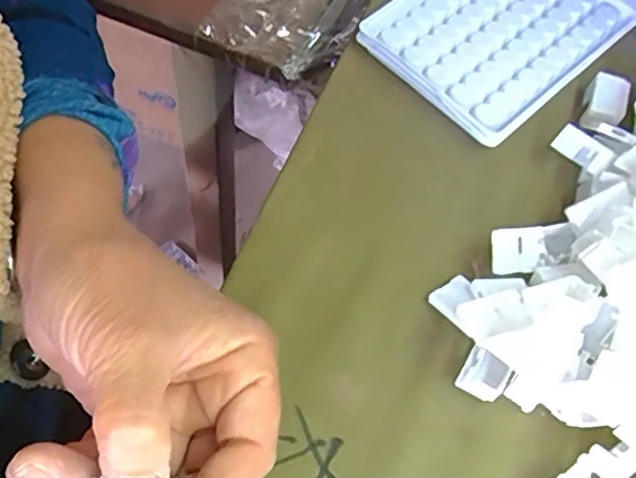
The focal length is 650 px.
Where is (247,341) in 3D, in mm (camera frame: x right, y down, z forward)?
(-24, 36, 218)

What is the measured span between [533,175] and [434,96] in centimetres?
6.3

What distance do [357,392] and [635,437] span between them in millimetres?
107

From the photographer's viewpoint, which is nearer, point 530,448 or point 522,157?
point 530,448

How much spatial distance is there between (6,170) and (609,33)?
1.020ft

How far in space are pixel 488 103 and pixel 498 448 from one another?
0.17 meters

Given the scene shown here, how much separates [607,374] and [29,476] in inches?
8.42

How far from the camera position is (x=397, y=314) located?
0.28m

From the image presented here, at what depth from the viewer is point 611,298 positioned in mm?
270

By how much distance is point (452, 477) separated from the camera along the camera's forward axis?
0.832ft

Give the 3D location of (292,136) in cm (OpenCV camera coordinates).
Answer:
(-4.4, -16.3, 106.5)

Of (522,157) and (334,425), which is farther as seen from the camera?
(522,157)

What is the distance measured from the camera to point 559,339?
0.26m

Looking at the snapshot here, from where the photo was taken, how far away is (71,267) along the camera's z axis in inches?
8.15

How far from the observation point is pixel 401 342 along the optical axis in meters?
0.28

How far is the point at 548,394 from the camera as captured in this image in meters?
0.27

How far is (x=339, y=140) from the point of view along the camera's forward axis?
1.071 ft

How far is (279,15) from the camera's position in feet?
1.37

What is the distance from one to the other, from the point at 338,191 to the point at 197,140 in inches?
13.41

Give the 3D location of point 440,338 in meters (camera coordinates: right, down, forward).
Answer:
(0.052, 0.043, 0.279)
